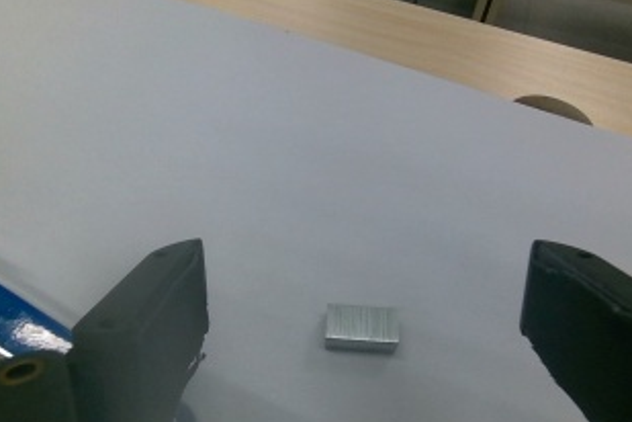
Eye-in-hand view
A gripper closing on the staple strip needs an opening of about 1.5 centimeters.
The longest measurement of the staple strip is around 2.4 centimeters.
